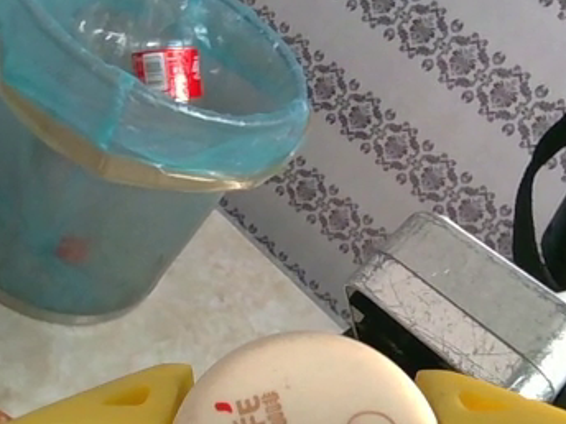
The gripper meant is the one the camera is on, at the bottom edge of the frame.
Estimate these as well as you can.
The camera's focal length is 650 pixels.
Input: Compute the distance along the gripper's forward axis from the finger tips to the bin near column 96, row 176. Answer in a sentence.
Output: Moving straight along its axis, the tool tip reaches the level of the bin after 0.378 m.
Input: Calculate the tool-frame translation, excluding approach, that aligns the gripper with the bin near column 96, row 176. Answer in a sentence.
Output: The alignment correction needed for the bin near column 96, row 176 in the gripper's own frame is 0.161 m to the left and 0.153 m down.
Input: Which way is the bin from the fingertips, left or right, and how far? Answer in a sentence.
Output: Centering the tool tip on the bin calls for a sideways translation of 0.161 m to the left.
